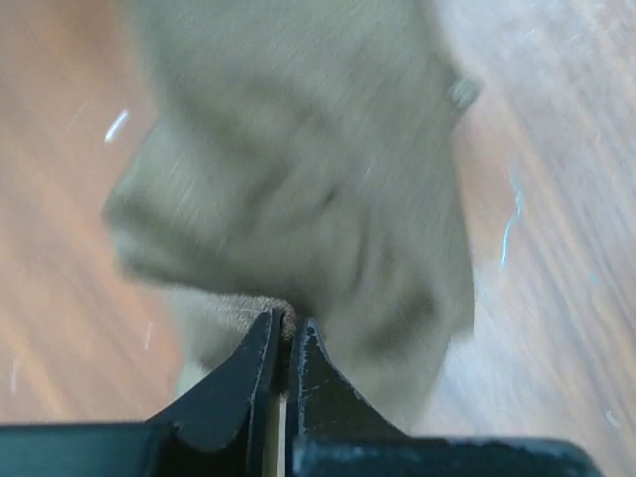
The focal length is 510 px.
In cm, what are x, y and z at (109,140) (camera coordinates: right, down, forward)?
(-9.7, -4.5, 23.3)

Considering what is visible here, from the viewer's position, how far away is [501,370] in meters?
0.221

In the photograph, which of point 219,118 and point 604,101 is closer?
point 604,101

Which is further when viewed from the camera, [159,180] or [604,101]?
[159,180]

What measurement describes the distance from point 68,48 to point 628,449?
12.02 inches

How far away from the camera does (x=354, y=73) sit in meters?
0.200

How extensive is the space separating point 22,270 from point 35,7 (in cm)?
13.1

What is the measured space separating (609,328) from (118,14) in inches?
9.64

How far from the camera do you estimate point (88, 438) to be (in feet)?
0.108

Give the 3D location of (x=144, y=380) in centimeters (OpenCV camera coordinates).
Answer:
(-9.3, 7.6, 26.8)

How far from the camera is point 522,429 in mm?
227

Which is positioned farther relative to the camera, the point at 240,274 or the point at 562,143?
the point at 240,274

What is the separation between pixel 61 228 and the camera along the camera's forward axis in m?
0.253

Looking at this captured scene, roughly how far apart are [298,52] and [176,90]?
5.4cm

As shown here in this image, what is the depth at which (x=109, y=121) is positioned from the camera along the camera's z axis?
0.756ft

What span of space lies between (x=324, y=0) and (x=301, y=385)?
0.517 feet

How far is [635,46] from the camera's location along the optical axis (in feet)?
0.582

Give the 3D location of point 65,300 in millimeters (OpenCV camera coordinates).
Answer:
(-134, 32, 264)

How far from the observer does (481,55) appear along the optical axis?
0.189m

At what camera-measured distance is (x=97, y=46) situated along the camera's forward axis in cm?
22.2

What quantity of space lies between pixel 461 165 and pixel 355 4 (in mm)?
75
